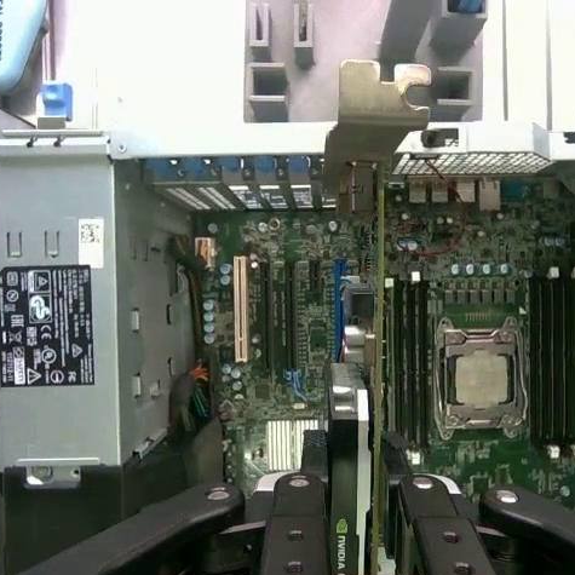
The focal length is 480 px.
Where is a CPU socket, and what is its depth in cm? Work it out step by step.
Pixel: (479, 362)
Opposite edges: (477, 329), (481, 427)
Size in the image = √((481 − 477)² + (427 − 329)²) = 98 px
Physical size ≈ 8.2 cm
Distance from the camera = focal length × physical size ÷ size in the image = 480 × 8.2 ÷ 98 = 40.2 cm
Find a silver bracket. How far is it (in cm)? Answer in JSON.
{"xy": [377, 115], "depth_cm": 11.9}
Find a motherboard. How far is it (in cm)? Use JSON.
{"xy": [482, 281], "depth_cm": 40.0}
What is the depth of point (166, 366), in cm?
33.4
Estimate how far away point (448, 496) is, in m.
0.100
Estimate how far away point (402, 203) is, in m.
0.397
